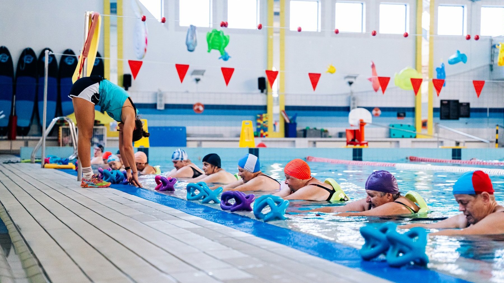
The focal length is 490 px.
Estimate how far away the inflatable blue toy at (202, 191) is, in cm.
428.9
